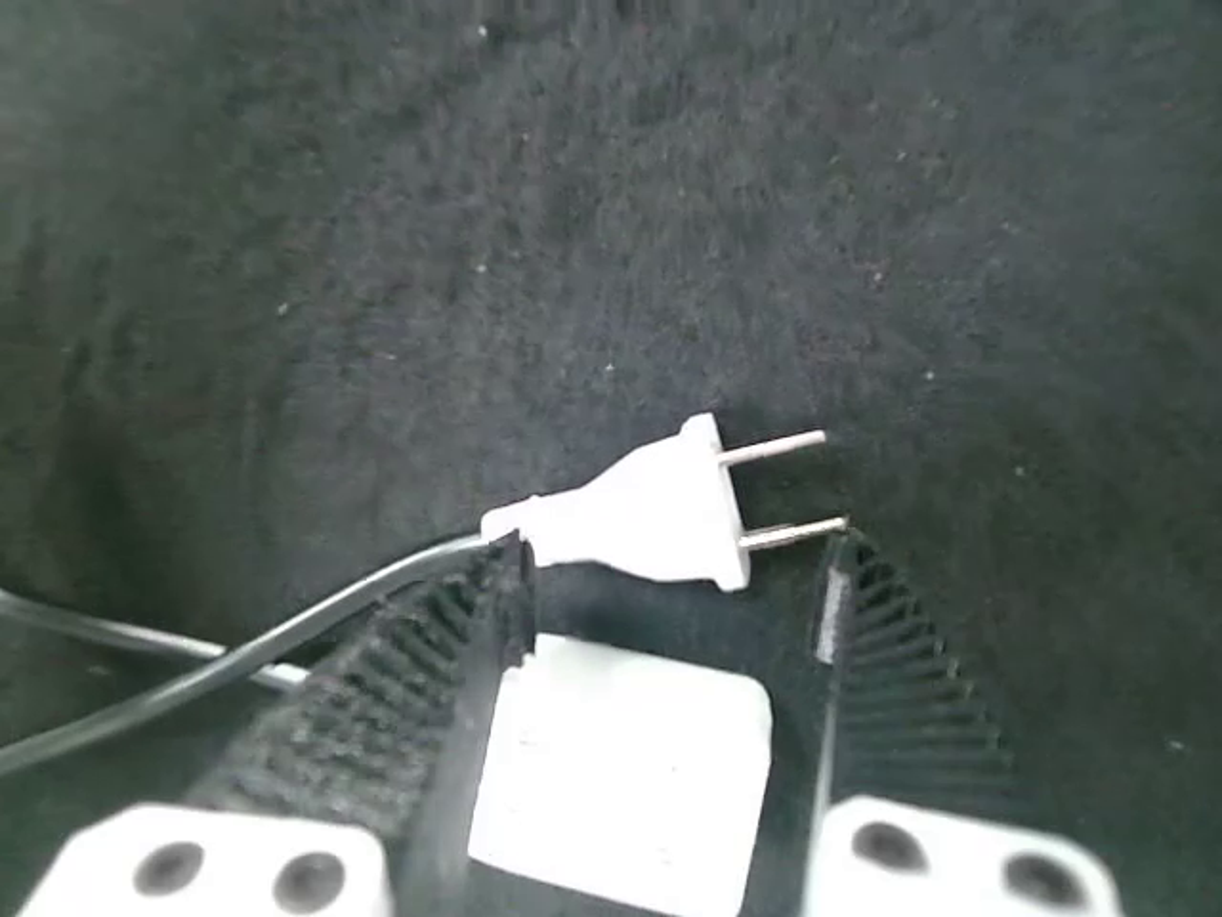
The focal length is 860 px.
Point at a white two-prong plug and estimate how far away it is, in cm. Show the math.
Position in the image: (638, 516)
Opposite edges: (655, 582), (673, 436)
Size in pixels = sqrt((673 - 655)**2 + (582 - 436)**2) = 147 px
Real size ~ 2.2 cm
Depth = focal length * real size / size in pixels = 860 * 2.2 / 147 = 12.9 cm
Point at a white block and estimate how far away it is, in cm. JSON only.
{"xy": [623, 765], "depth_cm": 13.2}
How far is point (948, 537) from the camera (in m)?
0.13
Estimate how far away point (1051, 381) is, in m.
0.12
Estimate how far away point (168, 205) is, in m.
0.14
